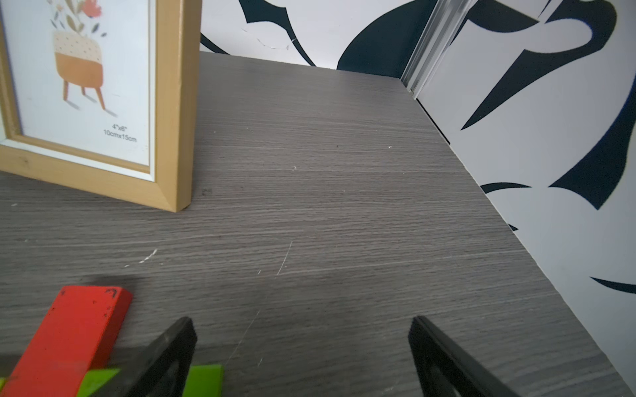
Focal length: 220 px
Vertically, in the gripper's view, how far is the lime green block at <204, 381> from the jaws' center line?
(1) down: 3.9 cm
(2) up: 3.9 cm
(1) down: 3.9 cm
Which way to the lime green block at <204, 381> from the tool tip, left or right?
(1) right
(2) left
(2) left
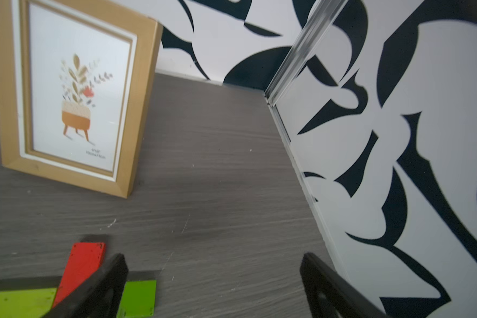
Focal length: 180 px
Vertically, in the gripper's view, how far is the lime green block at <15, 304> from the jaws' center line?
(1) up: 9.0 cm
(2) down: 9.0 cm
(2) down: 9.0 cm
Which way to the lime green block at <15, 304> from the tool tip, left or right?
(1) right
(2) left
(2) left
